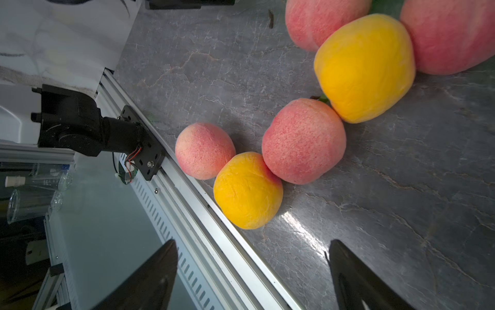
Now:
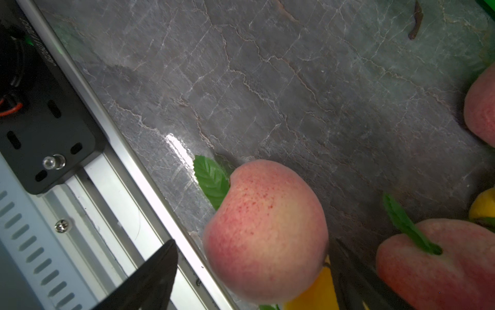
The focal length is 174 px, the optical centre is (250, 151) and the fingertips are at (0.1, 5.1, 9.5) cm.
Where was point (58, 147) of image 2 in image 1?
[151, 158]
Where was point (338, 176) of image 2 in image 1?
[255, 118]
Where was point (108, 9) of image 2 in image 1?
[160, 101]
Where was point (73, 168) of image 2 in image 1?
[157, 166]
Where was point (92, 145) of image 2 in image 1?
[160, 153]
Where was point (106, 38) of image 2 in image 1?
[161, 112]
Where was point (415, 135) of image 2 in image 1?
[290, 73]
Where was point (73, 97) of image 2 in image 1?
[154, 138]
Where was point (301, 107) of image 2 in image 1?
[230, 94]
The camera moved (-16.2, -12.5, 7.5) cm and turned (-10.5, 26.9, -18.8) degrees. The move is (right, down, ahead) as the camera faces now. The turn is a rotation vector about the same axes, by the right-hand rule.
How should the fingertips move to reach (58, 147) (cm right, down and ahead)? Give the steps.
Match in image 1: (151, 158)
Lens distortion: small
Without the rotation = (151, 158) rotated by (10.5, -26.9, 18.8) degrees = (-7, 48)
Parallax in y = 48 - 147 = -99 px
Pixels from centre = 48 - 151 = -103 px
Depth = (focal length * move down - pixels from centre * move ahead) / parallax = (174 * (-12.5) - (-103) * 7.5) / (-99) = (-2175 - (-772.5)) / (-99) = -1402.5 / (-99) = 14.2 cm
Right of the camera = (x - centre x) * depth / focal length = (58 - 250) * 14.2 / 174 = -15.7 cm
Down from the camera = (y - centre y) * depth / focal length = (147 - 151) * 14.2 / 174 = -0.3 cm
Offset = (right, down, depth) - fingertips = (-15.7, -0.3, 14.2) - (0.1, 5.1, 9.5) = (-15.8, -5.4, 4.7) cm
Between the fingers? no
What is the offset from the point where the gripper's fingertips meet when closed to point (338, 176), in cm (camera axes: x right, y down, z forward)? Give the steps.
Match in image 1: (255, 118)
Lens distortion: small
Without the rotation = (255, 118) rotated by (10.5, -26.9, 18.8) degrees = (186, 68)
Parallax in x = 186 - 338 = -152 px
Pixels from centre = 186 - 250 = -64 px
Depth = (focal length * move right - pixels from centre * move ahead) / parallax = (174 * (-16.2) - (-64) * 7.5) / (-152) = (-2818.8 - (-480)) / (-152) = -2338.8 / (-152) = 15.4 cm
Right of the camera: about 7.8 cm
Down from the camera: about 2.0 cm
Offset = (right, down, depth) - fingertips = (7.8, 2.0, 15.4) - (0.1, 5.1, 9.5) = (7.7, -3.1, 5.9) cm
Between the fingers? no
